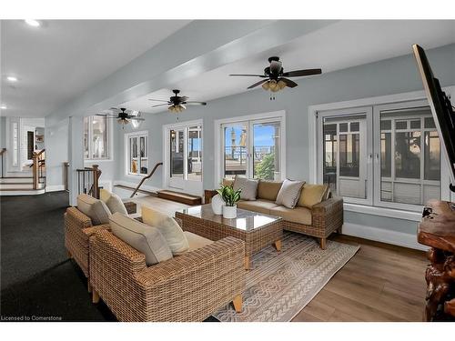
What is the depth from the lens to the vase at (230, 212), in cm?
327.9
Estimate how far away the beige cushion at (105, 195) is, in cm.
286.5
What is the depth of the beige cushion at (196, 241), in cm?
235.5
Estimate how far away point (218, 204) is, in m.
3.430
